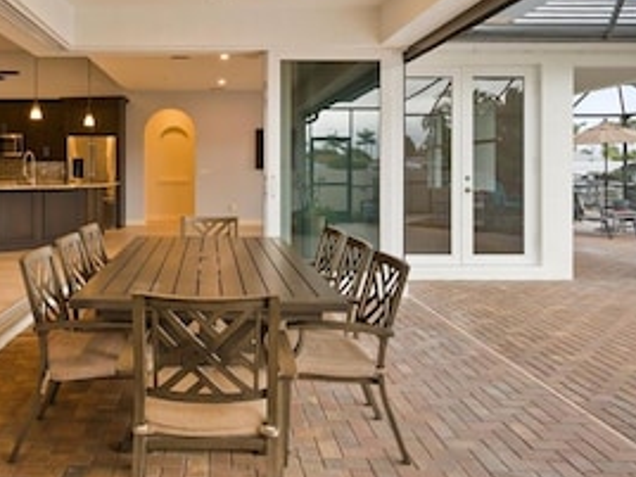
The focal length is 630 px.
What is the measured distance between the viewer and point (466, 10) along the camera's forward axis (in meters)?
4.61

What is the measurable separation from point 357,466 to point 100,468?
1.00 m

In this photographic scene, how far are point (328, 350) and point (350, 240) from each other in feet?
2.64

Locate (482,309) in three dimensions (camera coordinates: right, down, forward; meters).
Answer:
(1.31, 0.55, 5.58)

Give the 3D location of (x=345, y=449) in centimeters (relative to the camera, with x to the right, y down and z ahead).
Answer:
(8, 86, 278)

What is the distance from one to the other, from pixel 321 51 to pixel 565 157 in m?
2.97

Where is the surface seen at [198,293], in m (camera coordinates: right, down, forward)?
(-0.48, 0.21, 2.43)

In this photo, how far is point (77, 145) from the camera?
1076 cm

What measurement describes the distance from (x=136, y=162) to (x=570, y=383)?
30.3ft

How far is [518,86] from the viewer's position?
6967 millimetres

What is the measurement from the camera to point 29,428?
2.45m

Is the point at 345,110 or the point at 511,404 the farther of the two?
the point at 345,110

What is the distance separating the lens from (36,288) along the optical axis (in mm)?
2416

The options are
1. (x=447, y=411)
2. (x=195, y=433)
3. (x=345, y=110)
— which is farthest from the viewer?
(x=345, y=110)

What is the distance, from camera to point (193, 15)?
214 inches

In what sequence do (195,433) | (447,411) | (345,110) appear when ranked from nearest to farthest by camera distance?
(195,433) → (447,411) → (345,110)

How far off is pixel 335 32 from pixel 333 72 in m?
0.39

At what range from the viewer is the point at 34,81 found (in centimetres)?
1014

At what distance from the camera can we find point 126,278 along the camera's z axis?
2.61 m

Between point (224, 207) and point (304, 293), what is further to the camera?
point (224, 207)

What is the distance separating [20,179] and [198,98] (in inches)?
144

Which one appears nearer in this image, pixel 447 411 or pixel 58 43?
pixel 447 411

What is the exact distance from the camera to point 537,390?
144 inches
